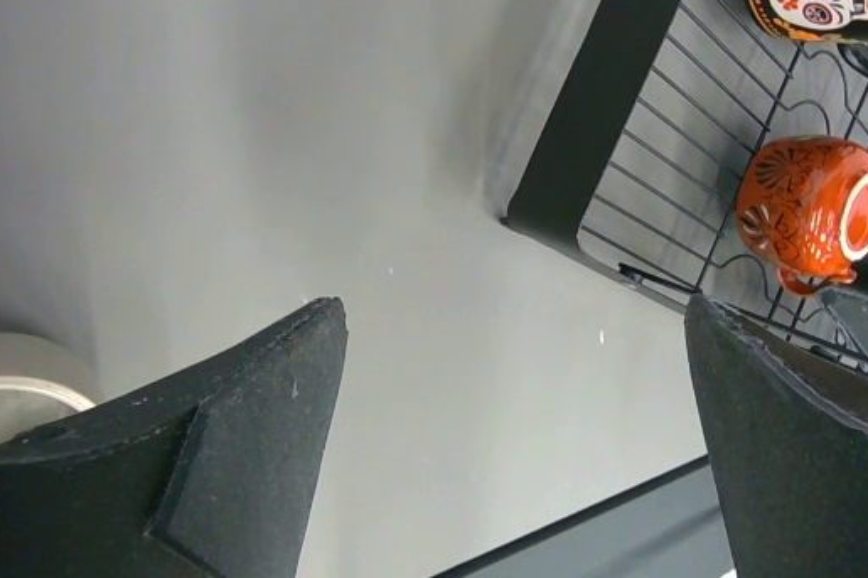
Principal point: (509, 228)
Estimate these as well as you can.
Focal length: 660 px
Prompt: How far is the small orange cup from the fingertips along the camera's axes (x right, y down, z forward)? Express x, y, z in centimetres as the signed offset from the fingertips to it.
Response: 16.2, -3.4, 20.3

